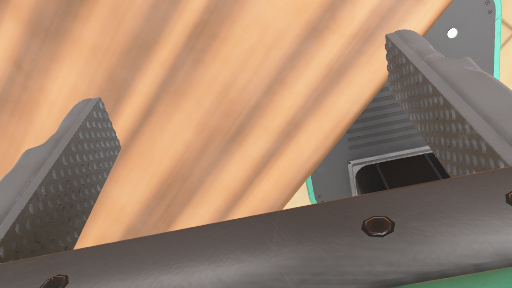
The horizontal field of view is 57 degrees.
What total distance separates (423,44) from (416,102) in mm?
22

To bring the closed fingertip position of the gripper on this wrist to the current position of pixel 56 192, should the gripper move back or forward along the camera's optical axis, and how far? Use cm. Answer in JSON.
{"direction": "back", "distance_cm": 4.7}

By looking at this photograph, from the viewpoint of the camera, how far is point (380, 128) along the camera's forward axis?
1.092 m

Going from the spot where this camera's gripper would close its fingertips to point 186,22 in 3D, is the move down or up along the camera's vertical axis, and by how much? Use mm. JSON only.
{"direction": "up", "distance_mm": 76}

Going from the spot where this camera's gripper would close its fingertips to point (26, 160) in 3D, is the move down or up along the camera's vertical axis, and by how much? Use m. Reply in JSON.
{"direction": "down", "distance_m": 0.025}

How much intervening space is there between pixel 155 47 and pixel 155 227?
0.606 ft

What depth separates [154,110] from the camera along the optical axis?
0.406m

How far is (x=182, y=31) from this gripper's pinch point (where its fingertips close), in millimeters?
209

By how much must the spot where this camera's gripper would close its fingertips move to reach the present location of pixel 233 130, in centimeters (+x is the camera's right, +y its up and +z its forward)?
(-1.6, -0.8, 23.2)

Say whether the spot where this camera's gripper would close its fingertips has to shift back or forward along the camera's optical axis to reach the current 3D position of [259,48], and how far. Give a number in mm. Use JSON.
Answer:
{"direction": "forward", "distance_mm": 197}

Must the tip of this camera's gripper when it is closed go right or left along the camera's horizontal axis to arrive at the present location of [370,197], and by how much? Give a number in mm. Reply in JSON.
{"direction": "right", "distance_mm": 22}

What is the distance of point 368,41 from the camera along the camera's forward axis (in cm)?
38.0

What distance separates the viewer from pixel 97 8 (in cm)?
36.3

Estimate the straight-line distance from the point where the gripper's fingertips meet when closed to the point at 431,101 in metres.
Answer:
0.075

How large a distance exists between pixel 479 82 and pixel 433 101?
12 mm

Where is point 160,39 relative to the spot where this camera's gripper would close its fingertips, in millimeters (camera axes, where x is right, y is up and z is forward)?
(-73, 64, 192)

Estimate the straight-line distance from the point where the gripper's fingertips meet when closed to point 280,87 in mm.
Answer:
217

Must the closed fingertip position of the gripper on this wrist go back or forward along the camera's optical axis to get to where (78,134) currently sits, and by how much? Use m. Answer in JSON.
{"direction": "back", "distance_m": 0.026}

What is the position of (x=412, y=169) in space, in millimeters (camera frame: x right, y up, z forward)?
(354, -58, 1061)

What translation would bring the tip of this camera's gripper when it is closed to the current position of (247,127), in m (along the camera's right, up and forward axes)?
(-0.004, -0.005, 0.231)
